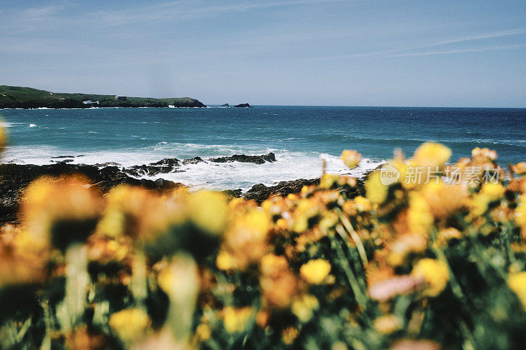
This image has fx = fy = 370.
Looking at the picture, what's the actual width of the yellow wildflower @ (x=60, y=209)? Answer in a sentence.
The estimated width of the yellow wildflower @ (x=60, y=209) is 3.5 cm.
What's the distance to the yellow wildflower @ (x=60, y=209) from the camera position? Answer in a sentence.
The camera is separated from the yellow wildflower @ (x=60, y=209) by 16.2 cm.
